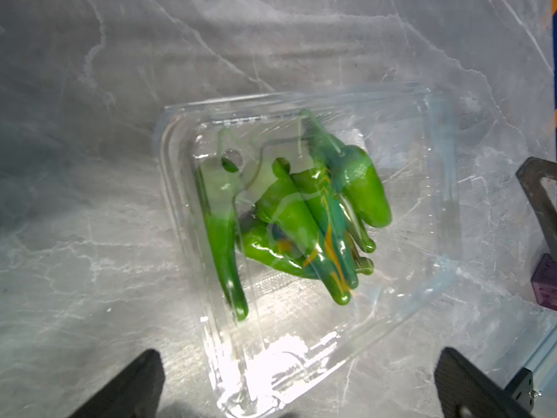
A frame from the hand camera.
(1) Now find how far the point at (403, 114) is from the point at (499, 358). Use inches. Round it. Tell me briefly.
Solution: Roughly 14 in in a straight line.
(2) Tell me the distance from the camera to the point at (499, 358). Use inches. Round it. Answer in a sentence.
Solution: I'd estimate 14 in.
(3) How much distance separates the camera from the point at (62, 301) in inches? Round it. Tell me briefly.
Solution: Close to 6 in.
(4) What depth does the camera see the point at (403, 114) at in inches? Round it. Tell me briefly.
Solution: Roughly 10 in.
